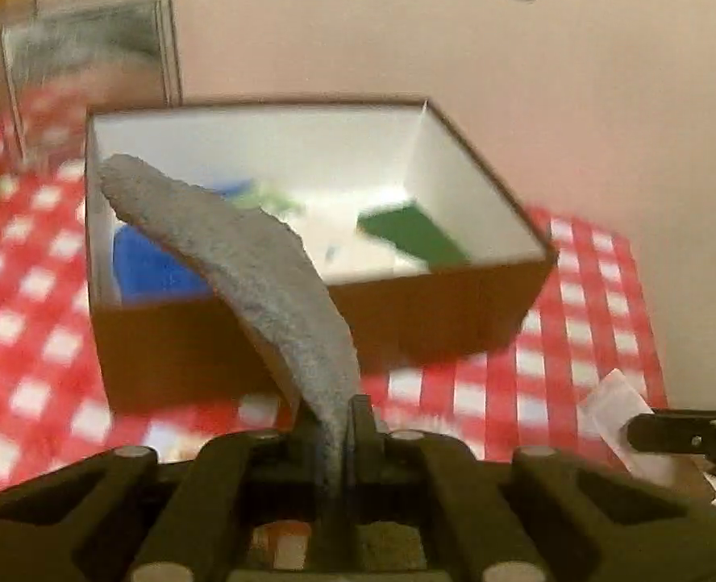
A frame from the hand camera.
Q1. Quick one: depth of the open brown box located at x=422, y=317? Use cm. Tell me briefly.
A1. Depth: 43.9 cm.

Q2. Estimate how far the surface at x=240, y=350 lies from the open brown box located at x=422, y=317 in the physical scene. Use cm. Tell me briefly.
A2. approx 13.5 cm

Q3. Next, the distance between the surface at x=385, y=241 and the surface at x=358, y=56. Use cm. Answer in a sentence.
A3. I get 23.6 cm.

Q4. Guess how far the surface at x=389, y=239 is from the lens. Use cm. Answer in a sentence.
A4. The camera is 55.3 cm from the surface at x=389, y=239.

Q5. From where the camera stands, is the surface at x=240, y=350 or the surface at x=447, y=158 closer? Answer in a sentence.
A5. The closer one is the surface at x=240, y=350.

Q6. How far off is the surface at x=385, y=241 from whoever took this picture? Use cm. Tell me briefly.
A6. Roughly 54.5 cm from the viewpoint.

